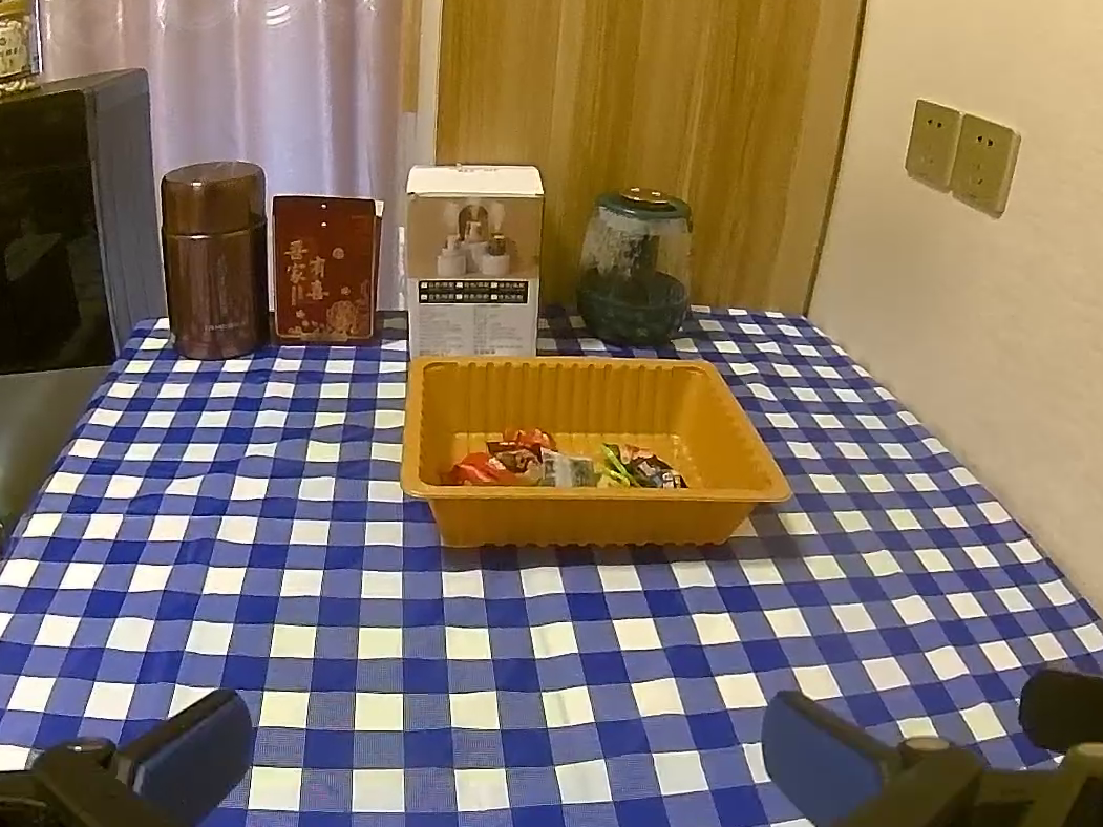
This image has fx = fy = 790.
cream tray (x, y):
not found
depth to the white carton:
75.8 cm
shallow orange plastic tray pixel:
(748,429)
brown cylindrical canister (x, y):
(212,260)
